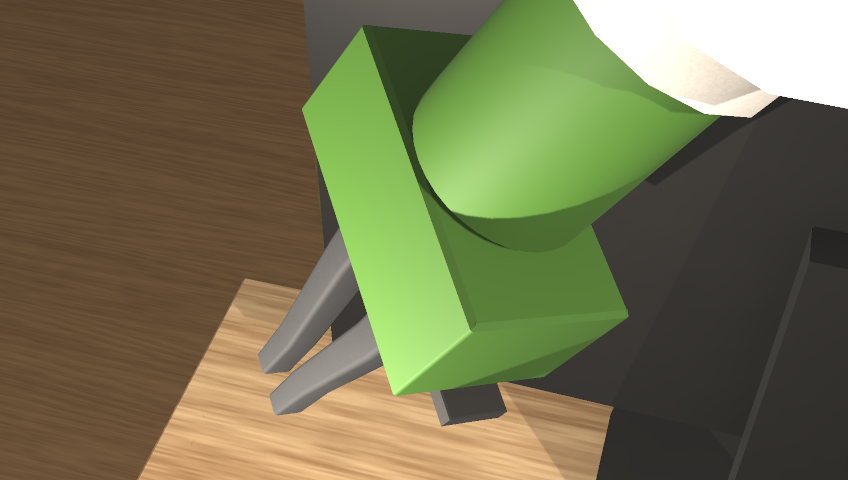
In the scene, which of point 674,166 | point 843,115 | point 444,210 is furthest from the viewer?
point 674,166

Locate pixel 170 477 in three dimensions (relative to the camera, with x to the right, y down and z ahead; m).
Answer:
(-0.178, 0.167, 0.802)

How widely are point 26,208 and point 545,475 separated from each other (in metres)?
1.589

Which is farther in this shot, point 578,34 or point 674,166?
point 674,166

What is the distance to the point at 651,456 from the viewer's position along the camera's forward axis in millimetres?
803

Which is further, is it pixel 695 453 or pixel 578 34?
pixel 695 453

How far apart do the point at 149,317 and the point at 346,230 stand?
1664 mm

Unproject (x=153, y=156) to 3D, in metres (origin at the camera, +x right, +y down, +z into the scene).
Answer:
(-0.532, -0.164, 2.247)

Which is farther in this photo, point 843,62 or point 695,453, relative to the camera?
point 695,453

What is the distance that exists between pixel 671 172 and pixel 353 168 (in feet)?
0.918

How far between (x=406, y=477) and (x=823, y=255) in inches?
13.94

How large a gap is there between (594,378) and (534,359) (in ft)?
1.239

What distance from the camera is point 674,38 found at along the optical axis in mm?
247

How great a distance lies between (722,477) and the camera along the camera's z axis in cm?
79.1

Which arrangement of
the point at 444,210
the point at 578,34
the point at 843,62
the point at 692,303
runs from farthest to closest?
the point at 692,303, the point at 444,210, the point at 578,34, the point at 843,62

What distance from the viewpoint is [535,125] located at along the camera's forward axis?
0.930 feet

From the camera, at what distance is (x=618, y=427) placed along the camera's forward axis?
0.821 metres

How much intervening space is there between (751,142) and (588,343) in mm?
250

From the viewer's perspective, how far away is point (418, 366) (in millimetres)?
321

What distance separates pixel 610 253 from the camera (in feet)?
2.080

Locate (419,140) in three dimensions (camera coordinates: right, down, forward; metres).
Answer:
(-0.001, -0.028, 0.316)

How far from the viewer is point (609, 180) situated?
0.293 meters

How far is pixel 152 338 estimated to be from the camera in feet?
6.281
